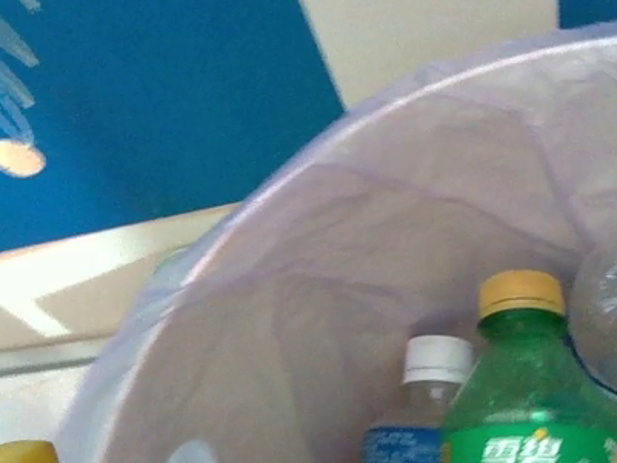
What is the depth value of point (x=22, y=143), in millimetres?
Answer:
405 millimetres
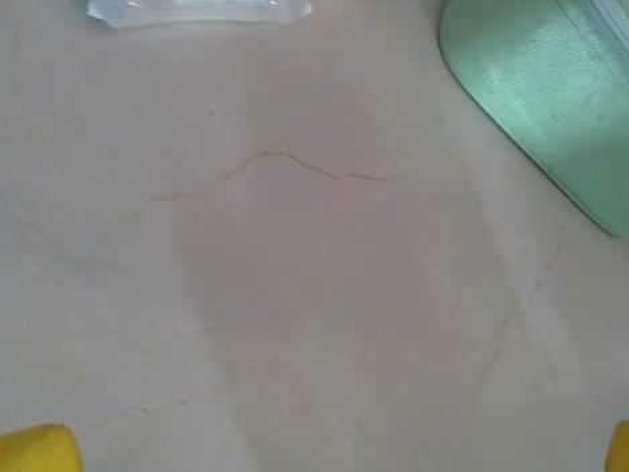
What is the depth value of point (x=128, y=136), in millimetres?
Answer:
191 millimetres
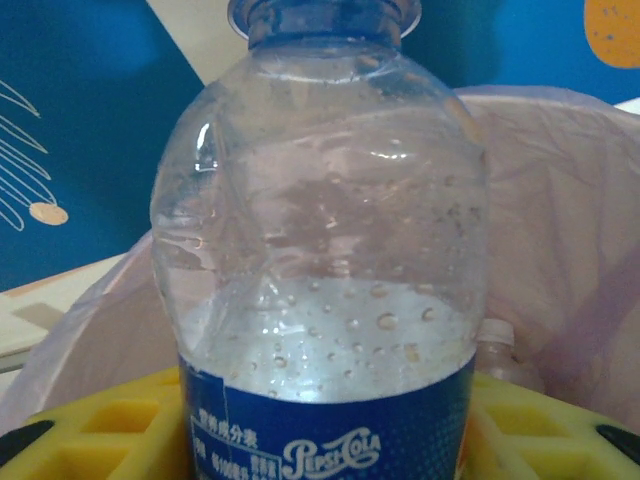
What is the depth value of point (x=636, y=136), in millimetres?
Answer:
128 millimetres
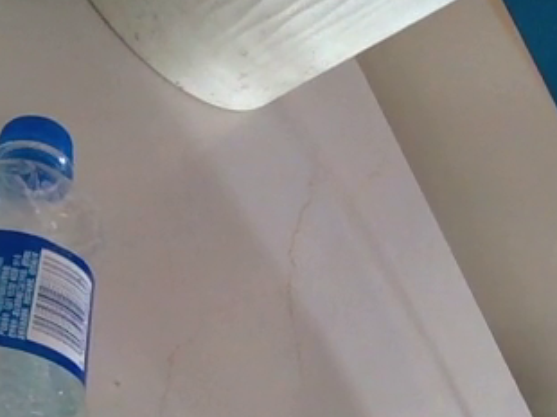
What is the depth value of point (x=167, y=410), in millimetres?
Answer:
303 millimetres
